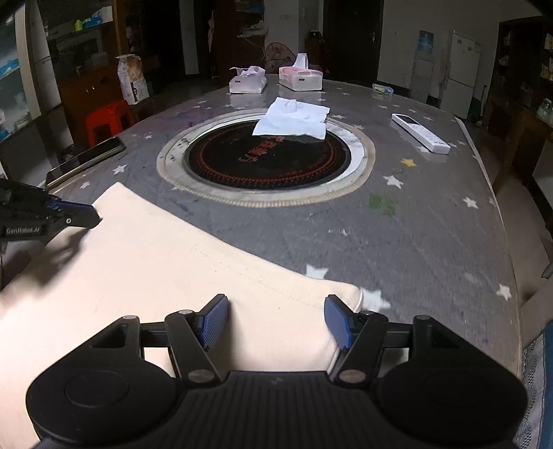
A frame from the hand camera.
(1) I'm trying to figure out if pixel [314, 63] or pixel [300, 66] is closer to the camera. Which? Use a full sentence.
Solution: Out of pixel [314, 63] and pixel [300, 66], closest to the camera is pixel [300, 66].
(2) At what distance from the camera does the white tissue @ [294, 119] appear? A rough figure will do. Use a full sentence.
Solution: The white tissue @ [294, 119] appears at a camera distance of 41 cm.
(3) Is the star-patterned table @ [432, 242] further back in the scene than the round inset hob @ [266, 159]? (Y/N)
Solution: N
(4) Work out how far the round inset hob @ [266, 159] is from the white tissue @ [294, 119]. A rough figure will do. Use a full sentence.
Solution: Taking depth into account, the round inset hob @ [266, 159] and the white tissue @ [294, 119] are 15 cm apart.
(5) what is distance of pixel [102, 411] to the camera
A rough figure will do. Use a full sentence.
Solution: Measured from the camera, pixel [102, 411] is 3 cm away.
(6) From the camera, how far is pixel [119, 290]? A rough figure will do. Use a full sentence.
Solution: From the viewpoint of this photo, pixel [119, 290] is 17 cm away.
(7) Range to pixel [343, 283]? A rough figure will do. Use a full sentence.
Solution: The depth of pixel [343, 283] is 17 cm.
